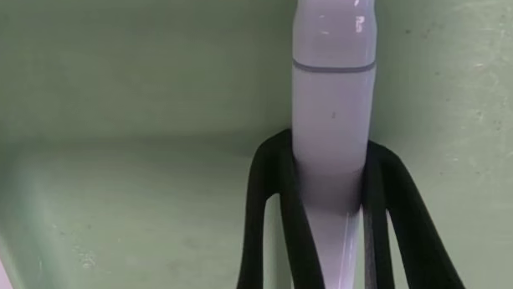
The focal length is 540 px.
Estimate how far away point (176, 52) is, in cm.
11.2
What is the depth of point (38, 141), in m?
0.12
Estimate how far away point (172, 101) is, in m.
0.12
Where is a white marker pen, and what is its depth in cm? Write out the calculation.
Position in the image: (331, 126)
Opposite edges: (292, 119), (369, 122)
Size in pixels = √((369 − 292)² + (122 − 119)²) = 77 px
Actual size ≈ 1.5 cm
Distance = focal length × actual size ÷ size in pixels = 540 × 1.5 ÷ 77 = 10.5 cm
